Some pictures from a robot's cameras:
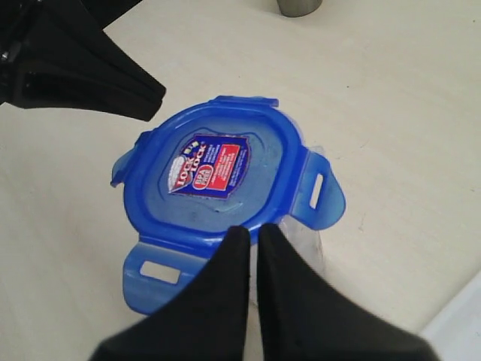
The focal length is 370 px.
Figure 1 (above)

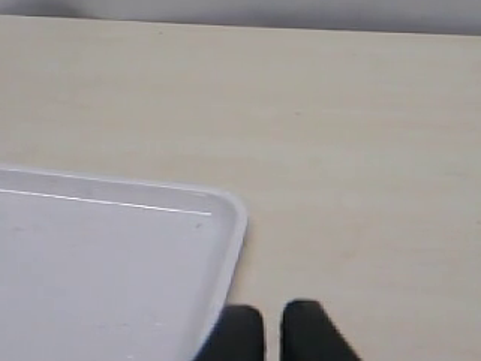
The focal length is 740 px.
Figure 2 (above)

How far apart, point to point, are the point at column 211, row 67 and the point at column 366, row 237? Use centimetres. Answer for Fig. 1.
31.7 cm

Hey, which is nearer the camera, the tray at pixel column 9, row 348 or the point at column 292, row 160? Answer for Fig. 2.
the tray at pixel column 9, row 348

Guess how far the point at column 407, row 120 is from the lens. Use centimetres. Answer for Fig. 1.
It's about 38.0 cm away.

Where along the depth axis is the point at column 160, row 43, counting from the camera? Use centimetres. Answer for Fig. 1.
It's roughly 58.9 cm from the lens.

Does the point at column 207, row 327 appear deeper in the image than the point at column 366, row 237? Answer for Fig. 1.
no

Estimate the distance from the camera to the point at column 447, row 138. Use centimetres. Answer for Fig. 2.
I'd estimate 53.7 cm.

